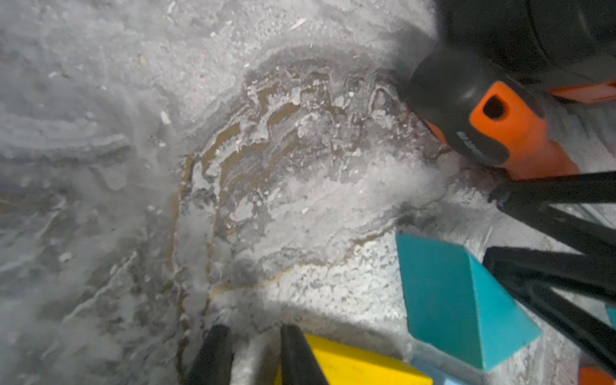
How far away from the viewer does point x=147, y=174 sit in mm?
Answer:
84 millimetres
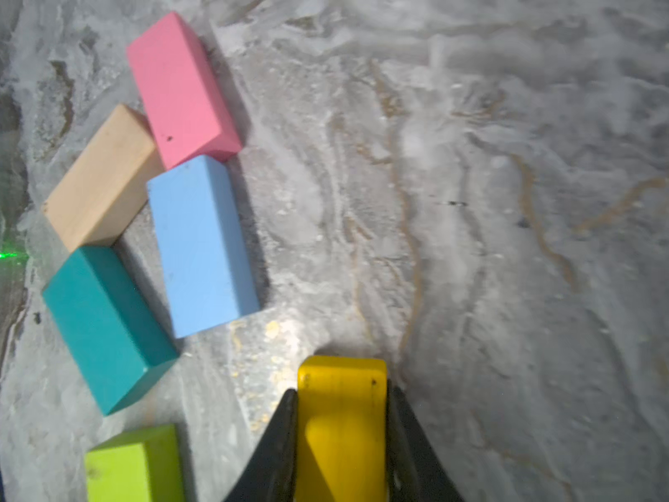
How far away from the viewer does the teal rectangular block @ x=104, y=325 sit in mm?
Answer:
112 millimetres
